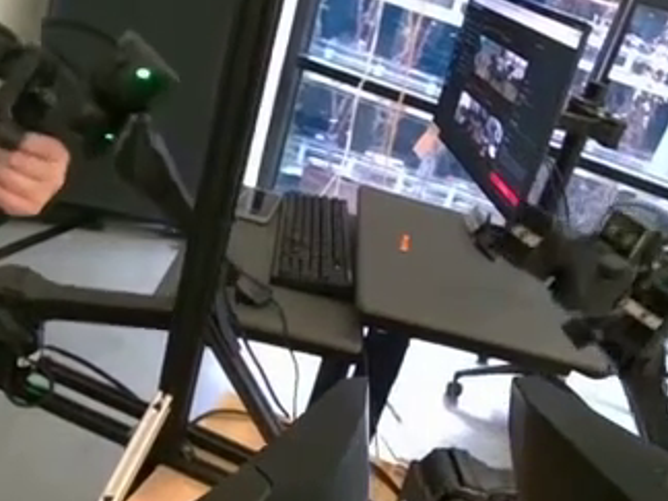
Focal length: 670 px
The z-distance from the camera to the point at (537, 25) is 1.2m.
The point at (339, 7) lies at roughly 3.8m from the camera.
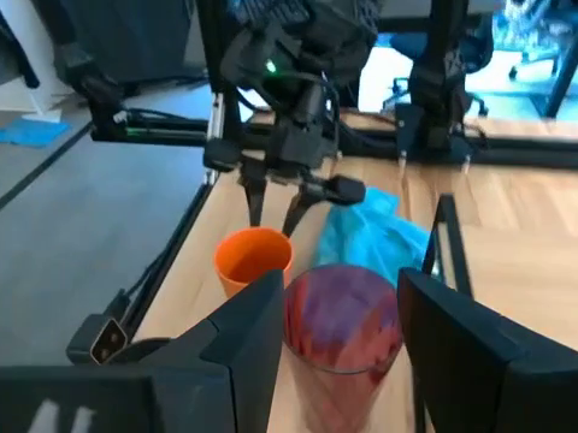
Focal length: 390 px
The z-distance from the camera to the point at (113, 208) is 2.1m.
The point at (371, 205) lies at roughly 0.6m from the camera.
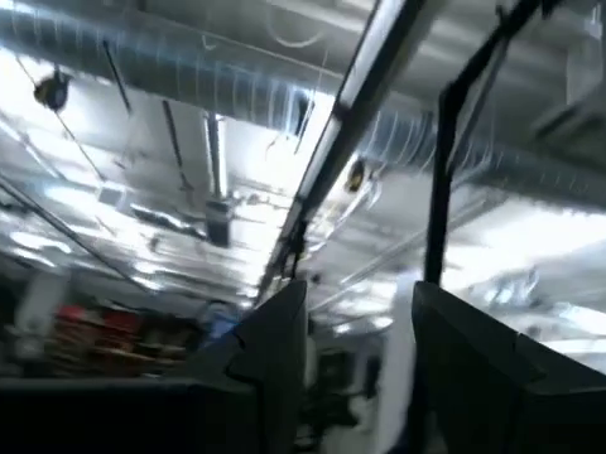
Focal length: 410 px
The z-distance from the camera to the point at (229, 135) is 3.3m.
The point at (275, 83) lies at roughly 2.7m from the camera.
